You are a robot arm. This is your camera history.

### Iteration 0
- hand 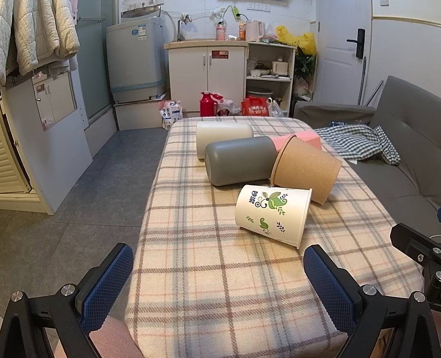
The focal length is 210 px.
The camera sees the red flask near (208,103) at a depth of 1.611 m.
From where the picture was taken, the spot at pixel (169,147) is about 0.445 m away.
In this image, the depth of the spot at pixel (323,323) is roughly 0.154 m.
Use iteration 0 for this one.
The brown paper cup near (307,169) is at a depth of 0.271 m.
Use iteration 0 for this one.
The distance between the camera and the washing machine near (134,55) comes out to 1.513 m.

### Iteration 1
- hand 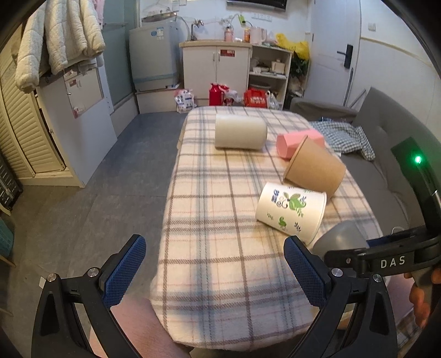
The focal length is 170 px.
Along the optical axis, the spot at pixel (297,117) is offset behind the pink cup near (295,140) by 0.203 m.
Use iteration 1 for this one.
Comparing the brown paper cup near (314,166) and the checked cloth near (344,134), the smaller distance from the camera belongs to the brown paper cup.
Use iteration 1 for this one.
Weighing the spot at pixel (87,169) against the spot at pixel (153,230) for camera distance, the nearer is the spot at pixel (153,230).

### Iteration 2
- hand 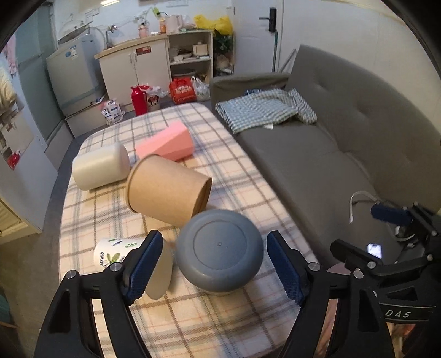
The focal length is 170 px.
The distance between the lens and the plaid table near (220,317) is 0.158 m.
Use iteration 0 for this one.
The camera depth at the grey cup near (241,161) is 0.304 m.
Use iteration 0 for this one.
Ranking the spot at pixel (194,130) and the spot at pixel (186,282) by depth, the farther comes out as the spot at pixel (194,130).
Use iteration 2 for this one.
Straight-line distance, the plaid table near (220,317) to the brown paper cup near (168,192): 0.160 m.
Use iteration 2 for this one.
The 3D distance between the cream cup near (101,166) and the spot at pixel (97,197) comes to 0.066 m.
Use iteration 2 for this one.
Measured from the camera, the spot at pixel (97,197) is 0.266 m away.
